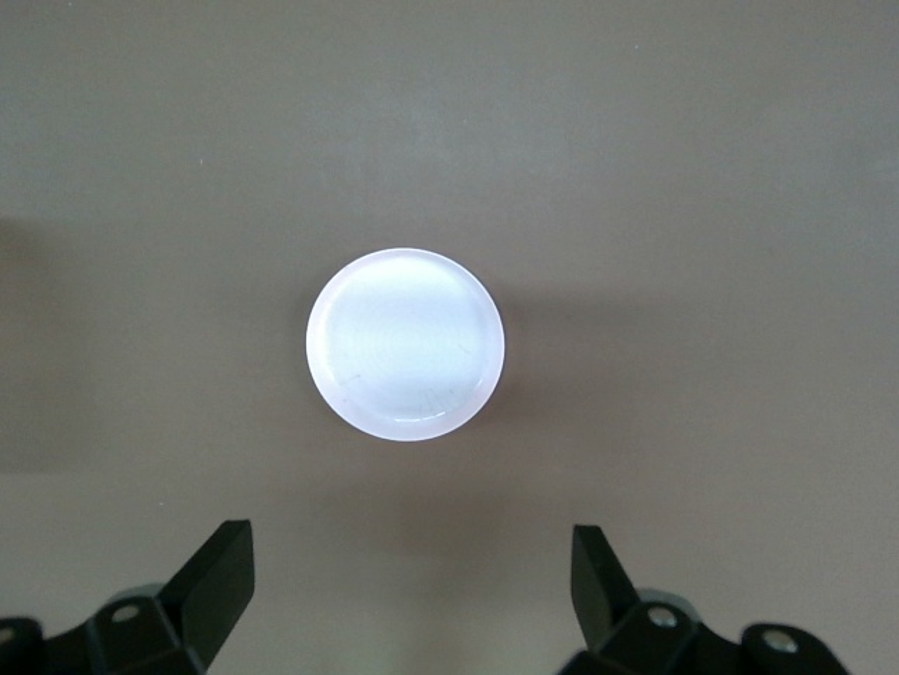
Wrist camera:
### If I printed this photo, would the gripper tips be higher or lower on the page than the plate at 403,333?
The gripper tips are lower in the photo.

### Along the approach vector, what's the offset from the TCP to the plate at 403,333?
Still 359 mm.

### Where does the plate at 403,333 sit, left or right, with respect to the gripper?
Going by the photo, left.

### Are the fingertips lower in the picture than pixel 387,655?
No.

